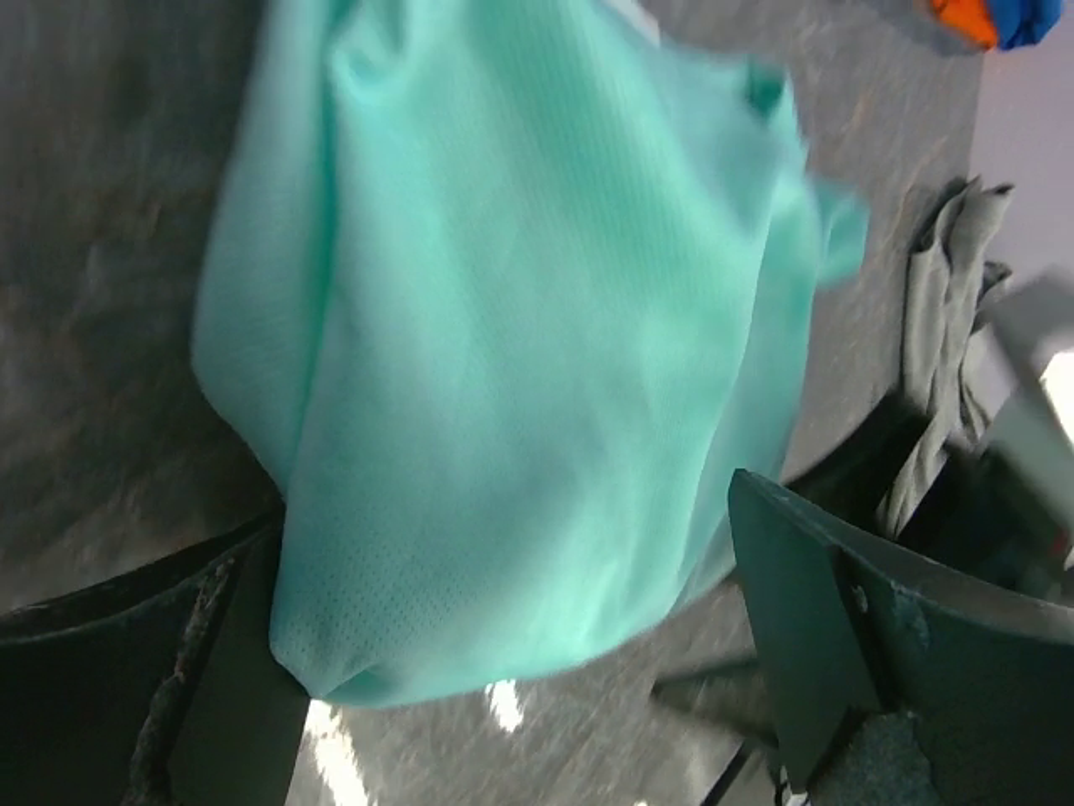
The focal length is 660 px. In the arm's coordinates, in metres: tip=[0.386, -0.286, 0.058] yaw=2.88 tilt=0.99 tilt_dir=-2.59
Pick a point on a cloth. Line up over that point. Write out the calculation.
Cloth: pixel (524, 244)
Going straight down, the gripper lands at: (539, 488)
Gap right in the image ≈ 0.006 m, after correcting for the viewing angle (in raw pixels, the point is left of the landing spot)
Gap up in the image ≈ 0.054 m
Image right, in the arm's axes = (cos(yaw), sin(yaw)) = (cos(2.88), sin(2.88)) = (-0.966, 0.259)
Image up, in the arm's axes = (-sin(yaw), cos(yaw)) = (-0.259, -0.966)
Move = gap right × image right + gap up × image up = 0.006 × (-0.966, 0.259) + 0.054 × (-0.259, -0.966) = (-0.020, -0.051) m
New position = tip + move = (0.386, -0.286) + (-0.020, -0.051) = (0.366, -0.337) m
Length of the move = √((-0.020)² + (-0.051)²) = 0.055 m
Already lined up (within 0.02 m)? 0.055 ≥ 0.02, so no
